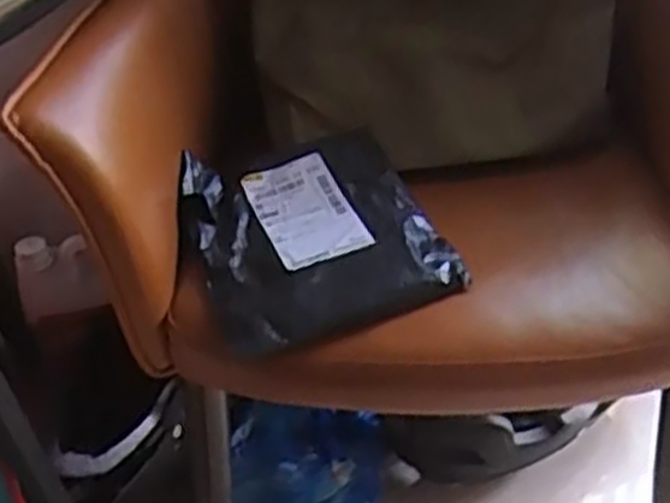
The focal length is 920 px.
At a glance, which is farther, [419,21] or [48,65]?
[419,21]

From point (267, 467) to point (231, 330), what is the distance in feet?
1.30

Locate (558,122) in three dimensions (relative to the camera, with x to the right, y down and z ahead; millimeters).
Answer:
(207, -120, 836)

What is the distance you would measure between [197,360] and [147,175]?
0.501ft

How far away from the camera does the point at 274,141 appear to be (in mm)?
816

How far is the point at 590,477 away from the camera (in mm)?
1061

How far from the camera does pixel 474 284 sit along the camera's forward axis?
712 mm

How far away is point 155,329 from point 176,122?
0.603ft

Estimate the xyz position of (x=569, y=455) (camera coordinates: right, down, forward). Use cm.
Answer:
(27.6, 24.0, 107.9)

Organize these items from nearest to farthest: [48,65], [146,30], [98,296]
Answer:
[48,65] < [146,30] < [98,296]

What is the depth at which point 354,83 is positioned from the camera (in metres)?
0.86

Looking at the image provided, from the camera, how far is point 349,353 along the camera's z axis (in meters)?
0.68

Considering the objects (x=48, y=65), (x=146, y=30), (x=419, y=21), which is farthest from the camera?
(x=419, y=21)

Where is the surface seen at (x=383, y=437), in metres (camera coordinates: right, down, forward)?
(0.055, 0.213, 1.061)

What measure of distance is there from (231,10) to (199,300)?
29.0cm

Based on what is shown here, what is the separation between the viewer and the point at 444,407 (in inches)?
26.94

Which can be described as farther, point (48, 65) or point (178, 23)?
point (178, 23)

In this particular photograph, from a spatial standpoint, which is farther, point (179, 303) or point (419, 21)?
point (419, 21)

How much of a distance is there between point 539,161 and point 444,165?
8.7 centimetres

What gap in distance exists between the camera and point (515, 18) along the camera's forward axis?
0.86m

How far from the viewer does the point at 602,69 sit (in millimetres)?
825

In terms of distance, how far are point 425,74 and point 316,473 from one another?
0.45 m

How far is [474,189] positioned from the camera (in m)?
0.82
